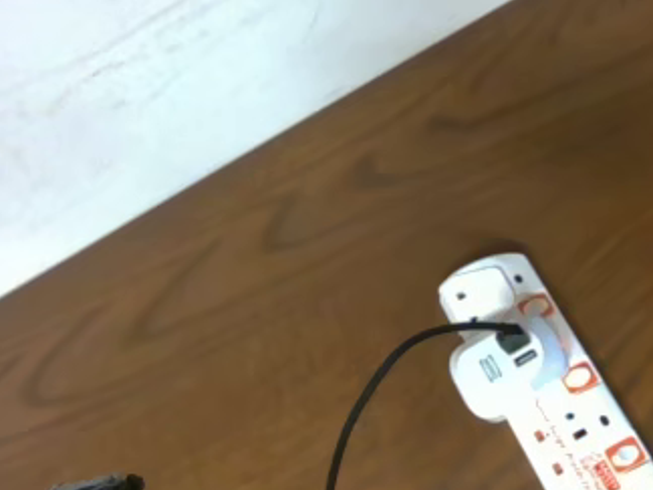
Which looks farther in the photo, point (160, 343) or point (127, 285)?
point (127, 285)

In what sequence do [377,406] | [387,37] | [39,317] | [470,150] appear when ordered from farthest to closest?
[39,317], [387,37], [470,150], [377,406]

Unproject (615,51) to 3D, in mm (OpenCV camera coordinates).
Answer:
(228, -154, 491)

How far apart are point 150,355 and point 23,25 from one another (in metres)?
0.255

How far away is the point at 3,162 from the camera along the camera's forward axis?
531 mm

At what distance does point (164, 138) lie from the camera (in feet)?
1.837

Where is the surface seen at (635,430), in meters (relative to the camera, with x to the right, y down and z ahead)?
(0.196, 0.118, 0.385)

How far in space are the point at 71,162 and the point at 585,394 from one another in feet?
1.382

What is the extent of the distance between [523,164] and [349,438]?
0.241 m

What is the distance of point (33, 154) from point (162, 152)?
92 millimetres

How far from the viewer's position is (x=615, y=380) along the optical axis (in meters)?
0.401

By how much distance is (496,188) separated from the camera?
1.601ft

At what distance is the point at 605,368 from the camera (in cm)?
40.7

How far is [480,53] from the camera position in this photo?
54.1cm

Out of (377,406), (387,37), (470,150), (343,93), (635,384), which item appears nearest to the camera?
(635,384)

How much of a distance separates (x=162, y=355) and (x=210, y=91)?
0.213 m

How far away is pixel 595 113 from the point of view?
1.569ft

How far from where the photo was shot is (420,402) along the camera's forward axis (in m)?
0.450

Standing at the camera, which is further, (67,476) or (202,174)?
(202,174)

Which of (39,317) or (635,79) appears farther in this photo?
(39,317)

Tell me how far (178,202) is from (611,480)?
16.70 inches

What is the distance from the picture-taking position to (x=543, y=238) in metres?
0.458

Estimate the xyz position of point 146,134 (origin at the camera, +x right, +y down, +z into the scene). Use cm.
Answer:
(-13.8, -8.6, 55.0)
